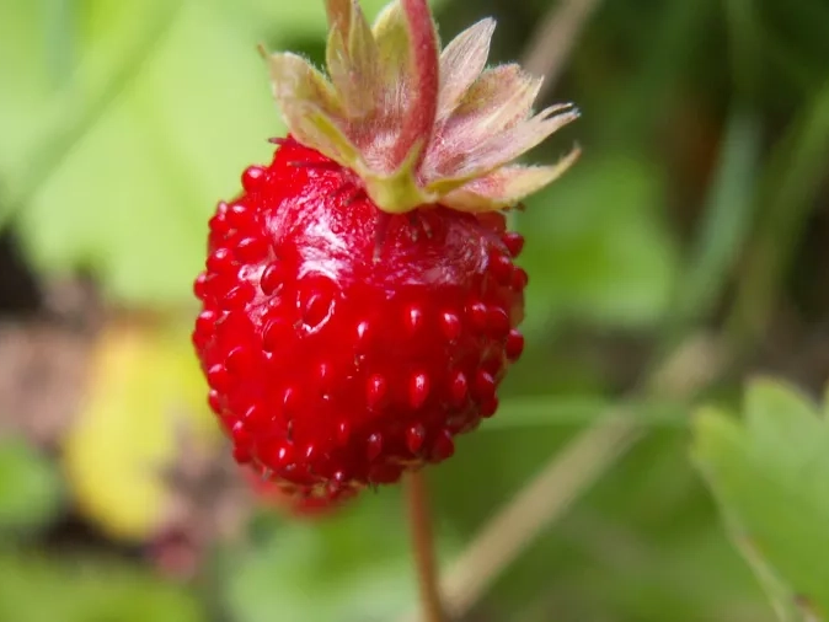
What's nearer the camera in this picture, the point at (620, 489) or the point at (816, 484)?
the point at (816, 484)

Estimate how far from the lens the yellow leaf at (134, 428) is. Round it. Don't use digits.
ten centimetres

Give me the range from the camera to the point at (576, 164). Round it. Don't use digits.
ten centimetres

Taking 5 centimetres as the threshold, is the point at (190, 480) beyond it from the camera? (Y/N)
Y

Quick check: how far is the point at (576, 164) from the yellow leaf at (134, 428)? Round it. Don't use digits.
three centimetres

